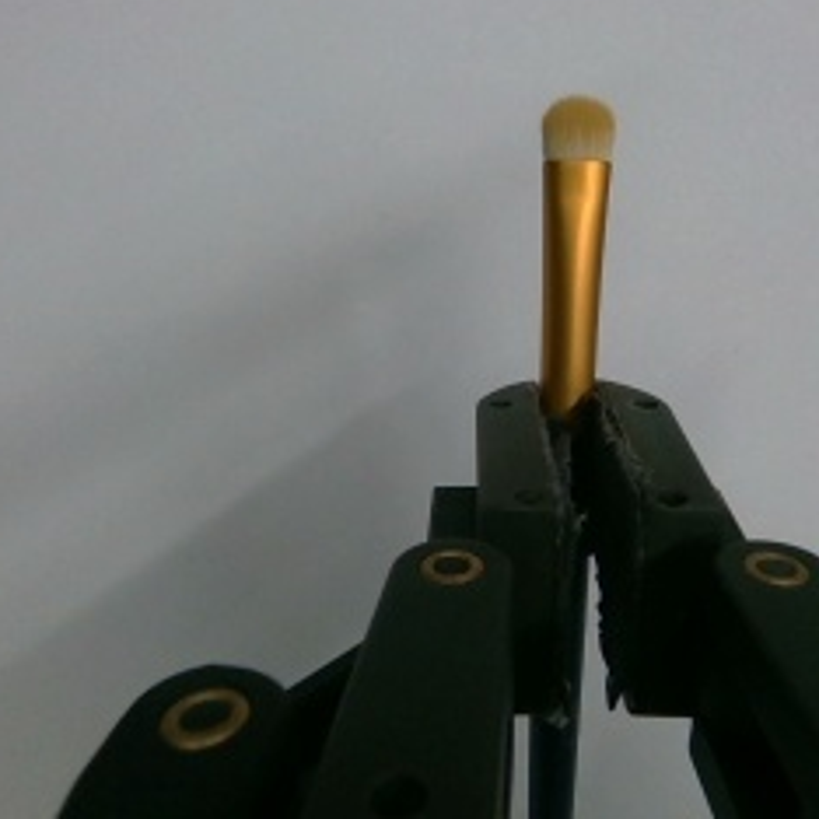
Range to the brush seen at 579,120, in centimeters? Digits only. 9.0
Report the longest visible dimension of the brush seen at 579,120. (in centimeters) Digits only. 4.1
